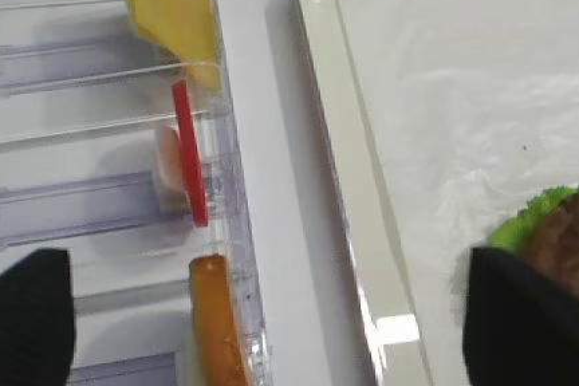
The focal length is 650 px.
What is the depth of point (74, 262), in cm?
39.1
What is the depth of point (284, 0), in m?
0.481
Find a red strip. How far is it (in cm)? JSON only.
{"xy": [190, 162], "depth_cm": 35.7}
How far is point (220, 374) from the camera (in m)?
0.273
